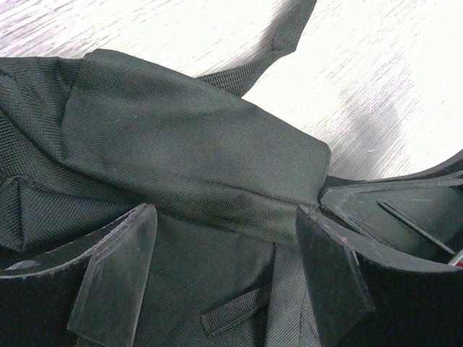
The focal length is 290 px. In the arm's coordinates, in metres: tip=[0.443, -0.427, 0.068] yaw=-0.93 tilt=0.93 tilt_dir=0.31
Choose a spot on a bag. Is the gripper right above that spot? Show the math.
Bag: at (153, 189)
Where the gripper would land: (215, 206)
Offset right in the image ≈ -0.034 m
Offset up in the image ≈ 0.011 m
Image right, in the arm's axes = (cos(yaw), sin(yaw)) = (cos(-0.93), sin(-0.93)) = (0.598, -0.802)
Image up, in the arm's axes = (-sin(yaw), cos(yaw)) = (0.802, 0.598)
Move = offset right × image right + offset up × image up = -0.034 × (0.598, -0.802) + 0.011 × (0.802, 0.598) = (-0.012, 0.034) m
Goal = tip + move = (0.443, -0.427) + (-0.012, 0.034) = (0.431, -0.393) m
Length of the move = √((-0.012)² + 0.034²) = 0.036 m
Lined up (within 0.02 m)? 0.036 ≥ 0.02, so no
